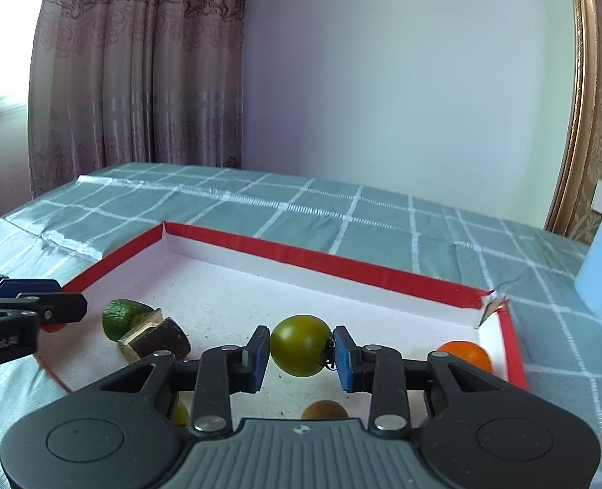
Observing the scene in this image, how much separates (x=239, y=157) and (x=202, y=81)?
39.2 cm

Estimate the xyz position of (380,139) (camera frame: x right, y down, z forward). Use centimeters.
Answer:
(26.9, -35.7, 97.8)

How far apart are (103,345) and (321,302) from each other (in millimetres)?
174

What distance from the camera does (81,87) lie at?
663 mm

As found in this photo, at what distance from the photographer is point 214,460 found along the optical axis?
0.043m

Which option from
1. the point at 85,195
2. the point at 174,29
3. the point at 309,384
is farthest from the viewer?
the point at 174,29

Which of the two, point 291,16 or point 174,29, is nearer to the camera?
point 174,29

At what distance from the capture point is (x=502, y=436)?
43mm

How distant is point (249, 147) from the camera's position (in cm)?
127.6

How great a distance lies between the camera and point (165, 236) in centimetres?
29.3

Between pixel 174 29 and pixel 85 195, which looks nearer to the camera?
pixel 85 195

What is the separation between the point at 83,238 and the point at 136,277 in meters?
0.141

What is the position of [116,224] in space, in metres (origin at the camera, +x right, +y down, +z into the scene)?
(-0.244, -0.030, 0.354)

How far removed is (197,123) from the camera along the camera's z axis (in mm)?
1112

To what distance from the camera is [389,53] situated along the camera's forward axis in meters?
0.841

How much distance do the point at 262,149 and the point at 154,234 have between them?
1.043m

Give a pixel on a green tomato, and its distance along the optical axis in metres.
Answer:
(301, 351), 0.129 metres

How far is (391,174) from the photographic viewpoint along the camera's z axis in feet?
3.300
